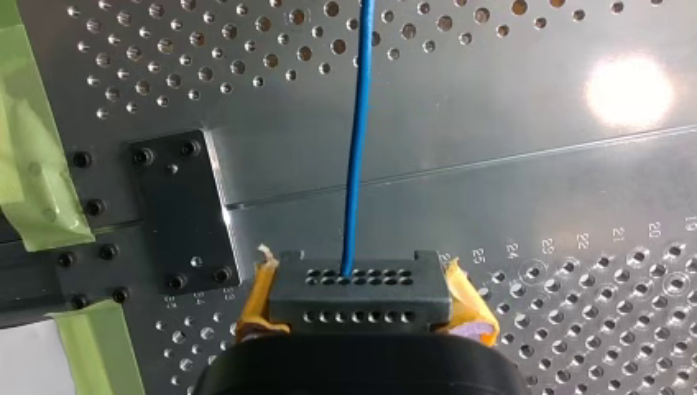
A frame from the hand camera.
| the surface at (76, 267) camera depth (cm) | 33 |
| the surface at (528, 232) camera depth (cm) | 29 |
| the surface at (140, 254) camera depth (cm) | 32 |
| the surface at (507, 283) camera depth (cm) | 30 |
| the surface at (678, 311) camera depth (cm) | 29 |
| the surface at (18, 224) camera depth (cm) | 32 |
